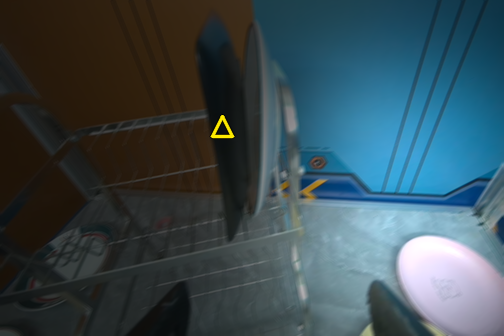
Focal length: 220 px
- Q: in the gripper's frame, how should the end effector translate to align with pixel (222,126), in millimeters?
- Left: 40 mm, then up: 36 mm.
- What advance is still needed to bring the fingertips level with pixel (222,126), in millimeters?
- 100 mm.
